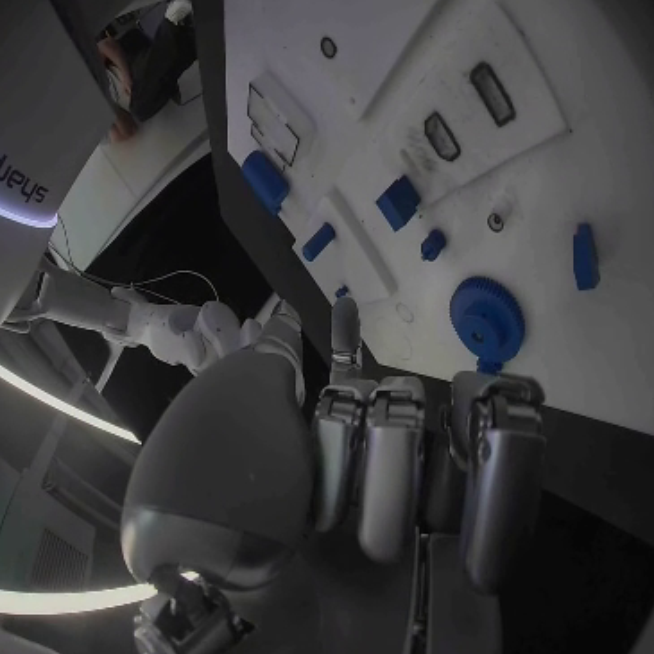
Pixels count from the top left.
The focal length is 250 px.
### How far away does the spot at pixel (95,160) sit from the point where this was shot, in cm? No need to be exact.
112cm, roughly.

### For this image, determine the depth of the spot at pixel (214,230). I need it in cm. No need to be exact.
Maybe 142cm.

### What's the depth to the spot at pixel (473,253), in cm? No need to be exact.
15cm, roughly.

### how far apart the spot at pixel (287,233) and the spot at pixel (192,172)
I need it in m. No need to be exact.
Roughly 1.49m.

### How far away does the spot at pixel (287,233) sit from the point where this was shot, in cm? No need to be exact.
It's about 39cm away.

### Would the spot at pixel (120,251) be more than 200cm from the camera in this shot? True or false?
false

